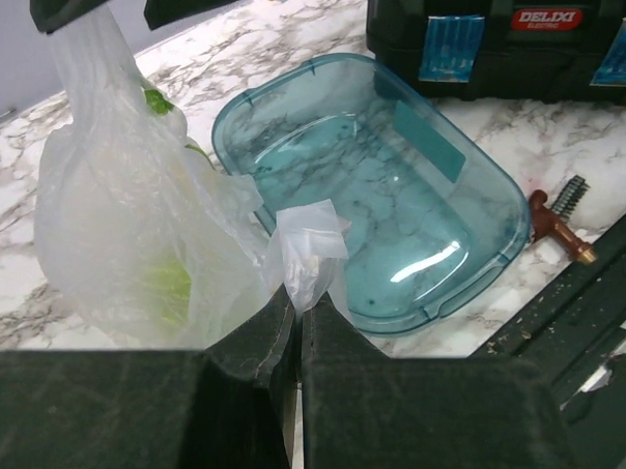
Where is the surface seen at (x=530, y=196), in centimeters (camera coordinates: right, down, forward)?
(28.1, -5.0, 51.6)

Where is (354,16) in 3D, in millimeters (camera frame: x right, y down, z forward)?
(75, -392, 720)

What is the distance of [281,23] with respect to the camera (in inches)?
28.55

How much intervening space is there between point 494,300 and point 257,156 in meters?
0.364

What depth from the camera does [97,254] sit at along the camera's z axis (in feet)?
1.027

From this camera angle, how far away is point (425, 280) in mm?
474

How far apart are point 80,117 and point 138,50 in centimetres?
52.9

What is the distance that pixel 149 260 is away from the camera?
31.1cm

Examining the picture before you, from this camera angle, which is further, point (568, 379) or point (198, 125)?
point (198, 125)

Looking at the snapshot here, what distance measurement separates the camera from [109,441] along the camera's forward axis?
29 millimetres

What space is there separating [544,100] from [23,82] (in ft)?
2.639

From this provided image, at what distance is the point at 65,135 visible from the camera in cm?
29.2

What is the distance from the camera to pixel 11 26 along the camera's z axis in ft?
1.940

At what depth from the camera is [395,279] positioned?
478 millimetres

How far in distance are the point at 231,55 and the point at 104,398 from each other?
0.745 metres

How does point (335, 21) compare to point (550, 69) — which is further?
point (335, 21)
